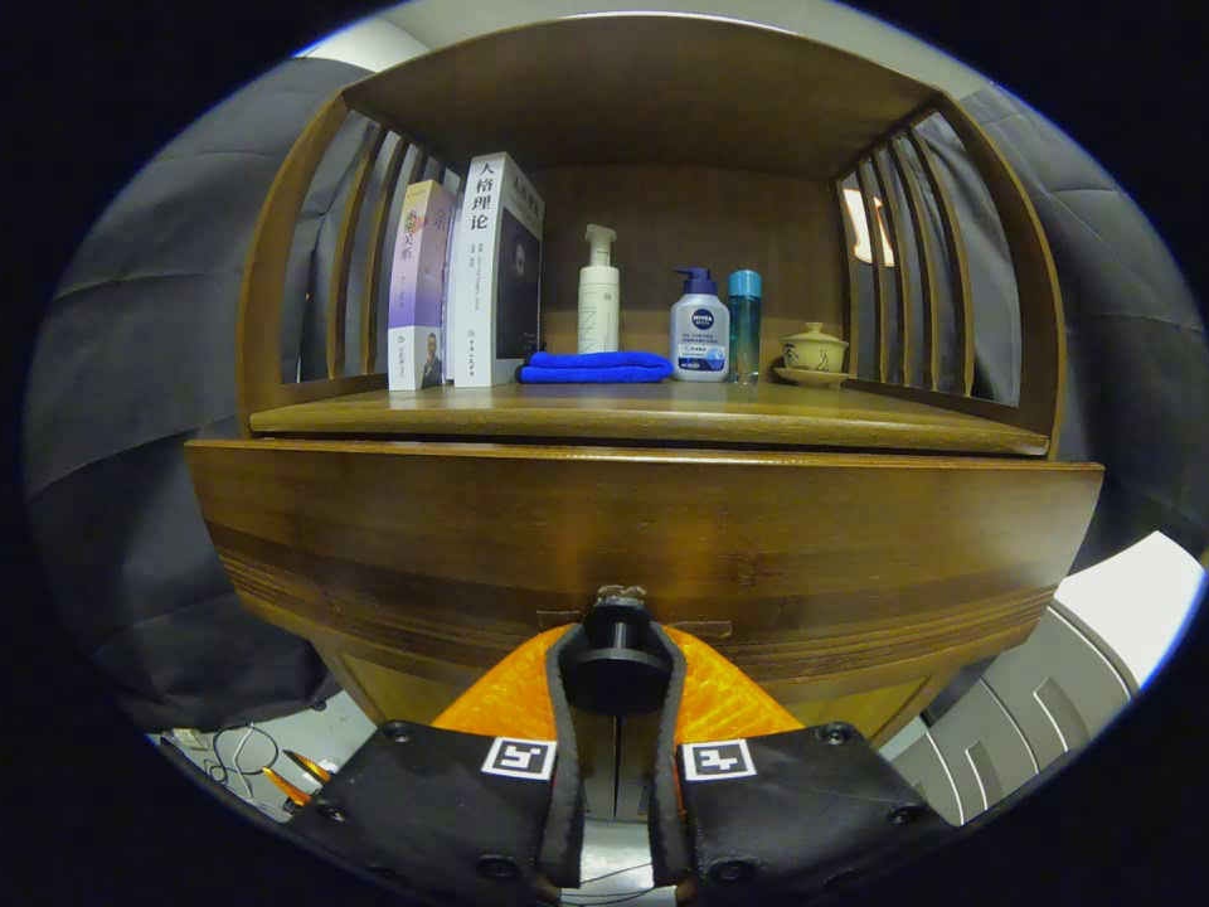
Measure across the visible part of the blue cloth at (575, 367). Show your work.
True size: about 13.2 cm
Endpoints: (522, 367), (670, 367)
Size in pixels = 670 - 522 = 148 px
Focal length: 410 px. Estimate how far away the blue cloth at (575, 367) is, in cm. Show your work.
Distance = focal length * true size / size in pixels = 410 * 13.2 / 148 = 36.6 cm
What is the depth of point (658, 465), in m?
0.139
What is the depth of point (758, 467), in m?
0.137
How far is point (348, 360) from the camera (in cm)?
30.7
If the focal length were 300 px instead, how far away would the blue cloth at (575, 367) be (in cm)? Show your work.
Distance = focal length * true size / size in pixels = 300 * 13.2 / 148 = 26.8 cm
